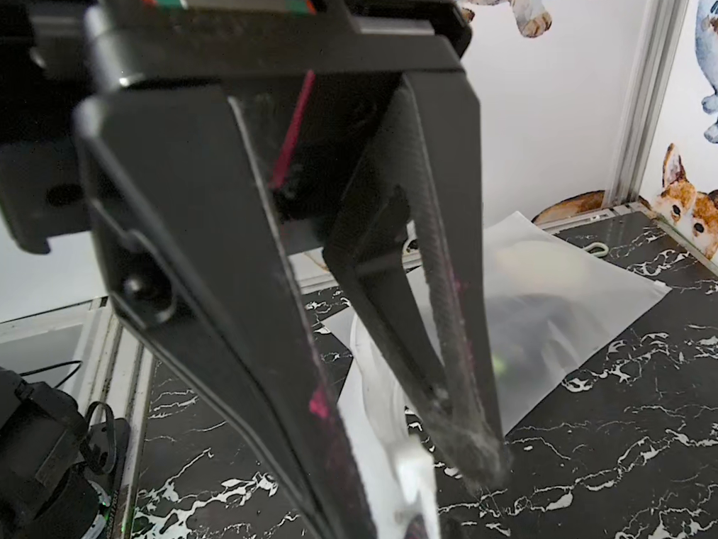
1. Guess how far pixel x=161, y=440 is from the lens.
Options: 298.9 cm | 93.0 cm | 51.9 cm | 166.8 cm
51.9 cm
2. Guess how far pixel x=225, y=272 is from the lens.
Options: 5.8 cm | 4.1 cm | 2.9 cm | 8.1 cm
8.1 cm
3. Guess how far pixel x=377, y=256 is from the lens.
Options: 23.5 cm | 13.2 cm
13.2 cm
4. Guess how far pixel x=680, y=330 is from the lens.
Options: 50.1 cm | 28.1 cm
50.1 cm
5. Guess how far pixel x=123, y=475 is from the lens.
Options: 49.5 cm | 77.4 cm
49.5 cm
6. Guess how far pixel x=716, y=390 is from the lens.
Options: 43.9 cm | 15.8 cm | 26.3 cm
43.9 cm
